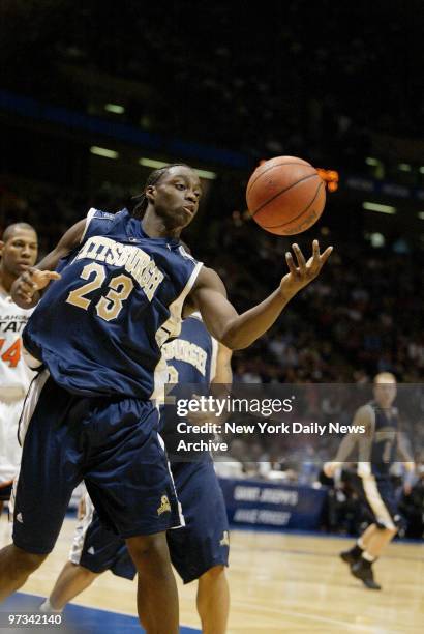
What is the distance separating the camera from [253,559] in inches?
424

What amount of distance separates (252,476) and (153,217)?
1130cm

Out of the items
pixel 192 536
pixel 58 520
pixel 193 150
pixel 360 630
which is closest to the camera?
pixel 58 520

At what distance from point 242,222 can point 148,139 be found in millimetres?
3069

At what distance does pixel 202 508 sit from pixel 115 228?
4.82 ft

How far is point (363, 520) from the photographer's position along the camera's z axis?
14734 millimetres

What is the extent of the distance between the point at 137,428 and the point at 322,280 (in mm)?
20036

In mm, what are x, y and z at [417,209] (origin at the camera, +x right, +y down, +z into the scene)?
(5771, -3009, 27109)

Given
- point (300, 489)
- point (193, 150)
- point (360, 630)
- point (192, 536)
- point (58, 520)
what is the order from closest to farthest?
1. point (58, 520)
2. point (192, 536)
3. point (360, 630)
4. point (300, 489)
5. point (193, 150)

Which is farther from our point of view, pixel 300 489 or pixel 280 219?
pixel 300 489

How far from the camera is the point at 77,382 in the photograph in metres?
3.66

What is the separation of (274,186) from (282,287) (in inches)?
31.7

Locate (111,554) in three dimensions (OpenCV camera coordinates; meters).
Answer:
(-0.54, 1.26, 5.13)

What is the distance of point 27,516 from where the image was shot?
143 inches

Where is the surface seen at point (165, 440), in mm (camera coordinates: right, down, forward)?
(-231, 621, 4844)

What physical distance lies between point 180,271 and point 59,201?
17.9 meters

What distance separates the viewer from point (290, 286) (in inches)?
137

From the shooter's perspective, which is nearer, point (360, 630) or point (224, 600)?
point (224, 600)

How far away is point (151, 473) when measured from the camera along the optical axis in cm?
370

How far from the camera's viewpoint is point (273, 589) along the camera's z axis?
8258 mm

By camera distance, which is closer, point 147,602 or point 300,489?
point 147,602

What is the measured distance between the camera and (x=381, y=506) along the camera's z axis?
9.87 m

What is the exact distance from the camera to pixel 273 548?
40.9ft
